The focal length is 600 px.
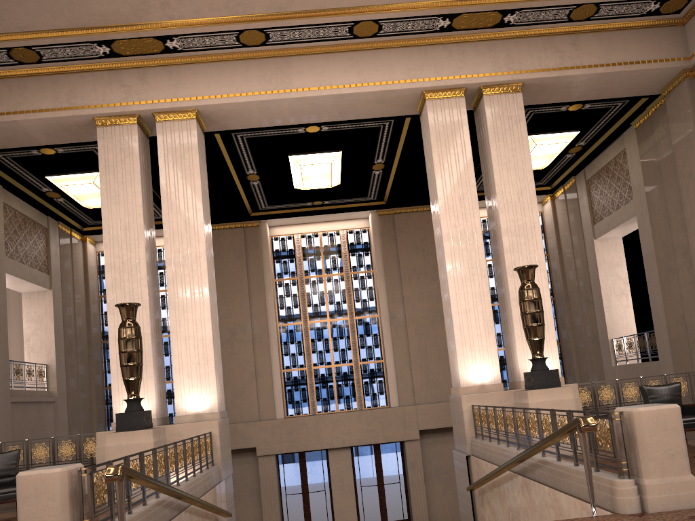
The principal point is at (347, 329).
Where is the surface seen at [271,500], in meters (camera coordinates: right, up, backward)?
(-2.04, -4.58, -16.00)

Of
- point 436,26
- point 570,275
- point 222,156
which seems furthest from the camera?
point 570,275

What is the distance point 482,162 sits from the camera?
1108cm

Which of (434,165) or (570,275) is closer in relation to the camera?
(434,165)

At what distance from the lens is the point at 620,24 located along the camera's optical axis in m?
10.7

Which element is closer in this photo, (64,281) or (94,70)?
(94,70)

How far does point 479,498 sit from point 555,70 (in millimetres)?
7481

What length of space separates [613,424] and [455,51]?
8.03 m

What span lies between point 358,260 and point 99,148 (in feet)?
28.9

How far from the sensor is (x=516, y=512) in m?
7.38

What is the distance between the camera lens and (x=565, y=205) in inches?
660

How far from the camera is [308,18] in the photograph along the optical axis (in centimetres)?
966

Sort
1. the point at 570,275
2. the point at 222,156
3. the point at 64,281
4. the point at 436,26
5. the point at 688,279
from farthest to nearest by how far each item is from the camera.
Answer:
the point at 570,275 → the point at 64,281 → the point at 222,156 → the point at 688,279 → the point at 436,26

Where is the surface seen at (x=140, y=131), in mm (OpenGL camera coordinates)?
(-3656, 3478, -10543)

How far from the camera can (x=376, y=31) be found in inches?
401

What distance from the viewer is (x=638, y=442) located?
4.77 metres

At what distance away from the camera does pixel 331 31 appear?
1006 centimetres

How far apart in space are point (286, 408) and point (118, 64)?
32.7ft

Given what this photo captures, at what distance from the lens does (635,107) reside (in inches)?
490

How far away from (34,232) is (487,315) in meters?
10.9

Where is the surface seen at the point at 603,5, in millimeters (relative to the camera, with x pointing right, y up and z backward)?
(4331, 5468, -10108)

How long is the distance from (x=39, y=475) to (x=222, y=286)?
41.3 feet
